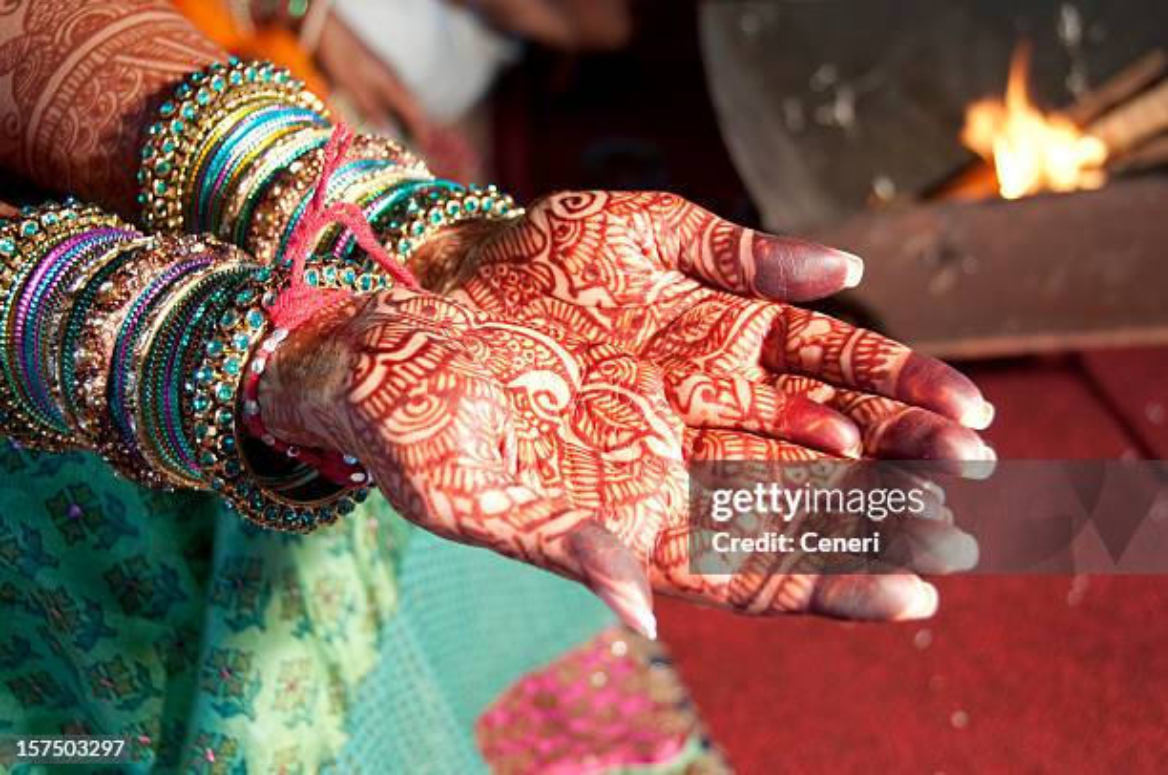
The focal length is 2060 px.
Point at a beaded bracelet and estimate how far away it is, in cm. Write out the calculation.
Pixel: (245, 453)
Edge pixels: (222, 315), (289, 529)
Size in pixels = √((289 − 222)² + (529 − 315)²) = 224 px
Real size ≈ 5.8 cm
Distance = focal length × real size / size in pixels = 2060 × 5.8 / 224 = 53.3 cm
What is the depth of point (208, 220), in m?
0.616
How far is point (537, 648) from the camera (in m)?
0.780
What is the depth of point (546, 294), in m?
0.589
